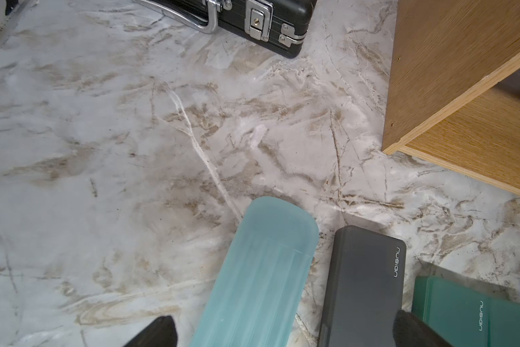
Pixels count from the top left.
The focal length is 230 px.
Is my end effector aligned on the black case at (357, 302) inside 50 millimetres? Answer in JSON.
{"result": false}
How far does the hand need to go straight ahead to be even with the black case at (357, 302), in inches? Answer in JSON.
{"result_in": 3.3}
